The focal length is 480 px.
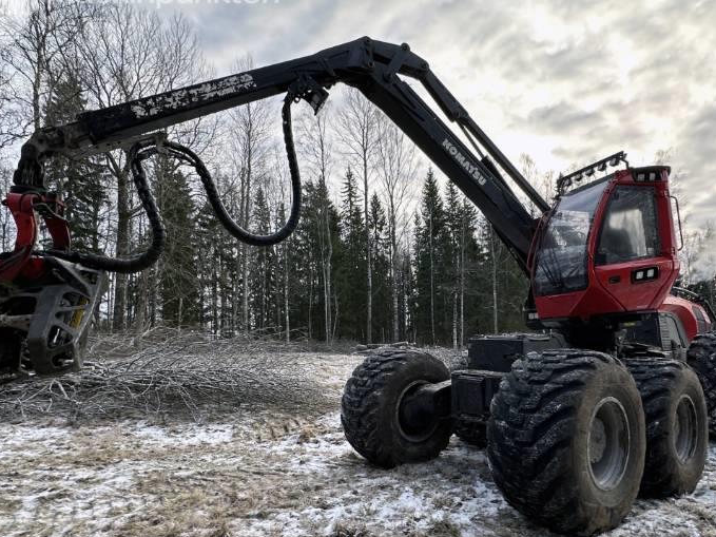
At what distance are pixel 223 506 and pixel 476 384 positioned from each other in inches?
80.0

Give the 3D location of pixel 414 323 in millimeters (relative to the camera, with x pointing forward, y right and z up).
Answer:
(36901, 4593, -4338)

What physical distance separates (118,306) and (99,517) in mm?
14895

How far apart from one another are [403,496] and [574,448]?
4.79 ft

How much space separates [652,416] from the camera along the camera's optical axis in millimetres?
3084

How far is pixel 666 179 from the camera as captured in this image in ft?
14.3

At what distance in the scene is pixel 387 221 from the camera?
29.4 m

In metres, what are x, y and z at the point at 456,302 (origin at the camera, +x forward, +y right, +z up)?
(27.71, 5.88, -2.03)

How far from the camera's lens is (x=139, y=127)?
164 inches

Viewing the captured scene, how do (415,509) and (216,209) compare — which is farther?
(216,209)

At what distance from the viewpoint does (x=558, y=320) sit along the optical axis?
4392 mm

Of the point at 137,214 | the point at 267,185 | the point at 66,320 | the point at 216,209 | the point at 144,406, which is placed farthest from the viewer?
the point at 267,185

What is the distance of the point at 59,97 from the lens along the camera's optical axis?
15.3 metres

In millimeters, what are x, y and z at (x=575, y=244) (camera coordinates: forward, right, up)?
(4194, 1990, 217)

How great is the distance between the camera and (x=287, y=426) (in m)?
6.11

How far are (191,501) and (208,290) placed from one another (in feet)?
88.0

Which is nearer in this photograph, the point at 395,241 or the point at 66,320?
the point at 66,320

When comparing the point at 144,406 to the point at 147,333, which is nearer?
the point at 144,406

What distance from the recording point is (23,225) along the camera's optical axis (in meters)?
3.65

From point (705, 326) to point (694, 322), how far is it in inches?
40.0

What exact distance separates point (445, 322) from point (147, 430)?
99.3 feet

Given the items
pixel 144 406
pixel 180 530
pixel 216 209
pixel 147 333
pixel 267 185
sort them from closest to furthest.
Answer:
pixel 180 530
pixel 216 209
pixel 144 406
pixel 147 333
pixel 267 185

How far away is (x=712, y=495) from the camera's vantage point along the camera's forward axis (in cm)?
323
